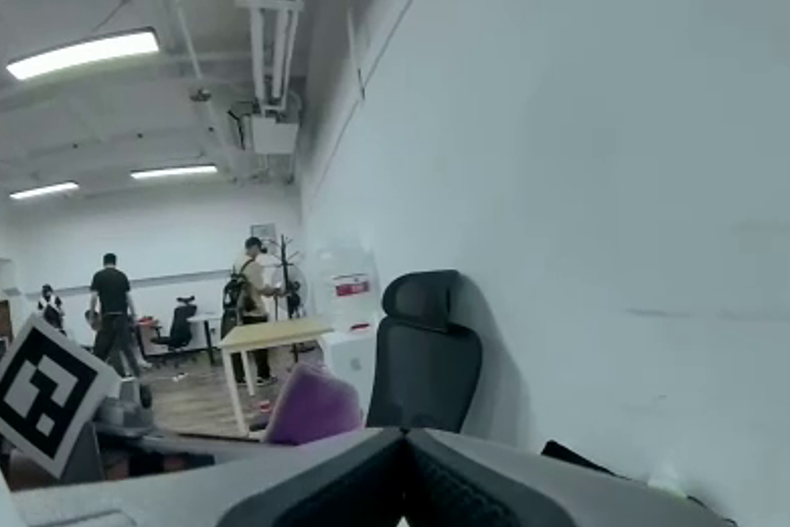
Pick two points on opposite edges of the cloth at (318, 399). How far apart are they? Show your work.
True size ≈ 5.8 cm
Endpoints: (272, 411), (355, 390)
Apparent size = sqrt((355 - 272)^2 + (411 - 390)^2) = 86 px
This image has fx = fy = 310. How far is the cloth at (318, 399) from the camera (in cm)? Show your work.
Depth = focal length * true size / apparent size = 310 * 5.8 / 86 = 20.9 cm
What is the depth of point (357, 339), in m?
1.53
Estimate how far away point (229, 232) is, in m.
4.48
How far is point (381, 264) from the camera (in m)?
1.51
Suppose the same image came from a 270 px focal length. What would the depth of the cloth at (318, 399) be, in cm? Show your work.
Depth = focal length * true size / apparent size = 270 * 5.8 / 86 = 18.2 cm
